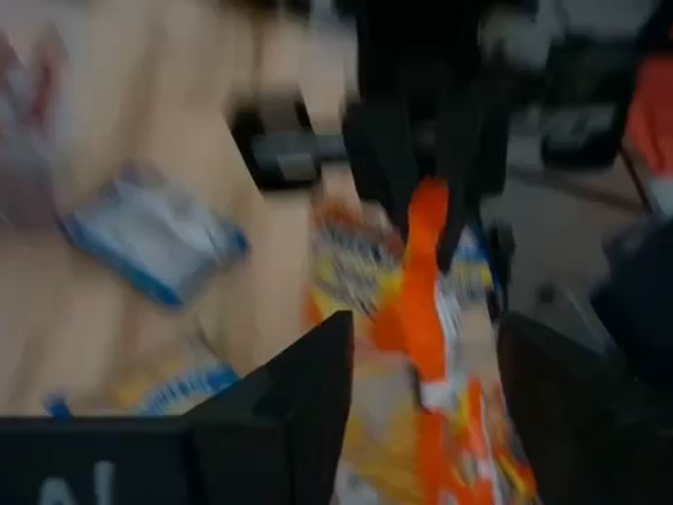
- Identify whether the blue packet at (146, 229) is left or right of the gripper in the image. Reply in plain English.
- The lateral correction needed for the blue packet at (146, 229) is to the left.
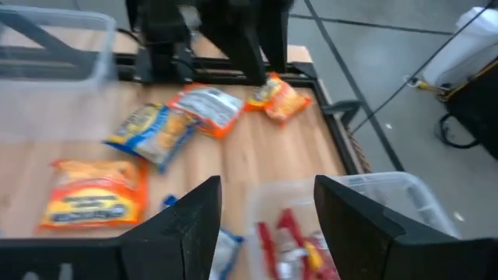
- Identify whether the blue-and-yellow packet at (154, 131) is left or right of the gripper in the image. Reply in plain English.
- The lateral correction needed for the blue-and-yellow packet at (154, 131) is to the left.
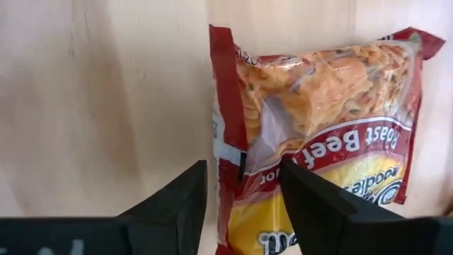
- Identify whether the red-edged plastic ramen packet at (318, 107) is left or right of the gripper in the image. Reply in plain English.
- The lateral correction needed for the red-edged plastic ramen packet at (318, 107) is to the right.
